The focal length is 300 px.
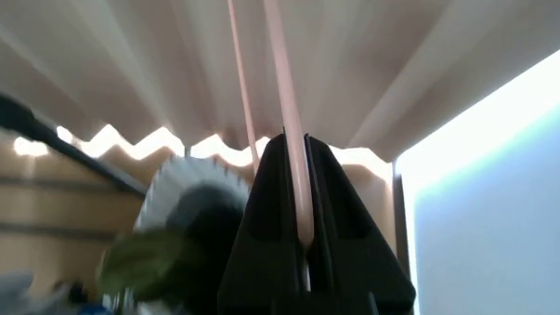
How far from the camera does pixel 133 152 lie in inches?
39.33

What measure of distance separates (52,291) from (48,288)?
0.044ft

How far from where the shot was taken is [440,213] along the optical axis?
2.802ft

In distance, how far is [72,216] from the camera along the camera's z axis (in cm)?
93.4

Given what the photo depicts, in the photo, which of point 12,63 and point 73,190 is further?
point 73,190

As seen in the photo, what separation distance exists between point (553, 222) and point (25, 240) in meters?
1.334

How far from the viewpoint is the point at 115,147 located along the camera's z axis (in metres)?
0.998

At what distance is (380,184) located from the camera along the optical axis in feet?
3.414

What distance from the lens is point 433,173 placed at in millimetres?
899

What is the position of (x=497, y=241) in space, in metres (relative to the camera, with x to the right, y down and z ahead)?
(0.478, 0.184, 0.671)

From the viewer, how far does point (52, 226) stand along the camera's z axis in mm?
922

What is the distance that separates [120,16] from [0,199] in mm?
833

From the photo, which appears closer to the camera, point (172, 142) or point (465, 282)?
point (465, 282)

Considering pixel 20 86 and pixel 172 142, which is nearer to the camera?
pixel 20 86

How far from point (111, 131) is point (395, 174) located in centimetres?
93.1

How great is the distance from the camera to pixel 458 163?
2.631ft

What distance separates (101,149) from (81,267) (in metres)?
0.372

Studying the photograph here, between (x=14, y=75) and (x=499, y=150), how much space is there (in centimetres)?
106.2

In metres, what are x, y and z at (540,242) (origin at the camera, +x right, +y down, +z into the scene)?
(0.492, 0.162, 0.578)

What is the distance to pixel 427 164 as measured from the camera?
92.1 centimetres

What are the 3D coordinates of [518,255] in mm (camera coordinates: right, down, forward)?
(484, 198, 618)
